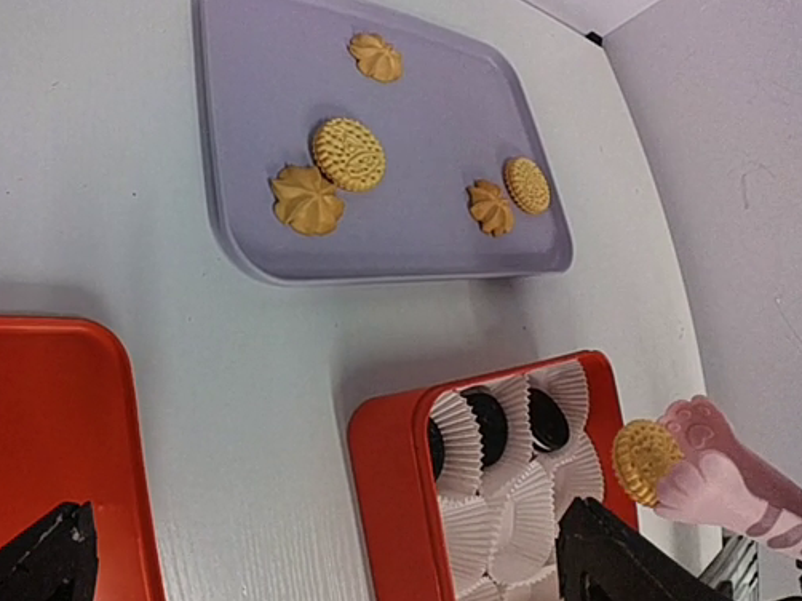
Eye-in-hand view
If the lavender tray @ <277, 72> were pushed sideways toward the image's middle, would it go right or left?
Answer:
right
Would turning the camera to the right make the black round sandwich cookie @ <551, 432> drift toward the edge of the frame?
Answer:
no
